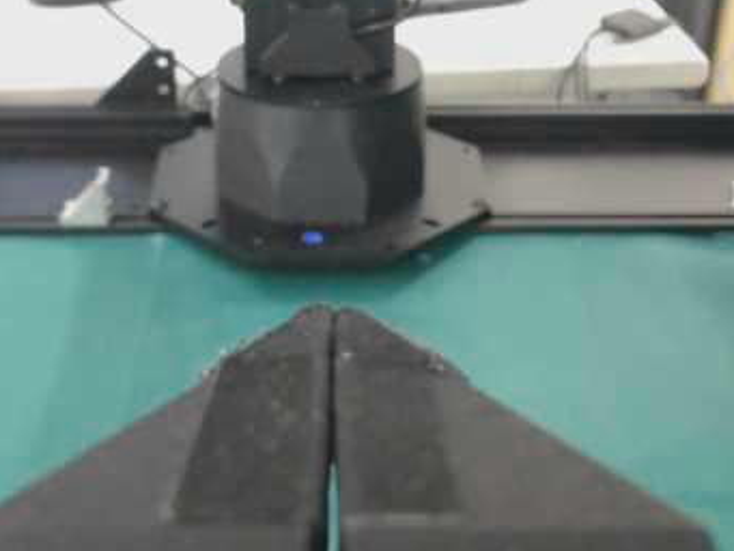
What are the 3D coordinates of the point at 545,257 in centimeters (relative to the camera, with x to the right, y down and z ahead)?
(10.2, -1.0, 80.6)

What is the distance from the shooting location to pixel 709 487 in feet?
2.04

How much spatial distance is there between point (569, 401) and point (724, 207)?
0.24m

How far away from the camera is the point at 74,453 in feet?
2.06

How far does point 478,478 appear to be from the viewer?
4.07 inches

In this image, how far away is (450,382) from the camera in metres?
0.13

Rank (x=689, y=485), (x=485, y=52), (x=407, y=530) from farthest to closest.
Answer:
(x=485, y=52)
(x=689, y=485)
(x=407, y=530)

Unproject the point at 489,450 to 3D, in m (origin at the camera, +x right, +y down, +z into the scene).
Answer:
(0.010, 0.014, 0.109)

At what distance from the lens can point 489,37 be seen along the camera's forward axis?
1.17 meters

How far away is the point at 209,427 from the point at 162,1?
1.13m

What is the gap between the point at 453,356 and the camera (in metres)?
0.71

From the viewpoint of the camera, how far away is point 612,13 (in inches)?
47.34

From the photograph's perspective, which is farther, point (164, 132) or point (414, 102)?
point (164, 132)

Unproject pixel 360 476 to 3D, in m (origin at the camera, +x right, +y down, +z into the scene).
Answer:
(-0.001, 0.016, 0.110)

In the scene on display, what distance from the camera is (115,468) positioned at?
4.08 inches

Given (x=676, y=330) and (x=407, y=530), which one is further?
(x=676, y=330)

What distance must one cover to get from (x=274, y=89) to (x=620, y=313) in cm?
22.2

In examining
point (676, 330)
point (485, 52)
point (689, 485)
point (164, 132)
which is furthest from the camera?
point (485, 52)

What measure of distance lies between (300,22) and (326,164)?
0.261ft

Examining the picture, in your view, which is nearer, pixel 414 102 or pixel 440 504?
pixel 440 504

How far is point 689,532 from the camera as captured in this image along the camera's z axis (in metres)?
0.10

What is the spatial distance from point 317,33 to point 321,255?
120 millimetres

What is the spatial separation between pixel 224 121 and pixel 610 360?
0.25m
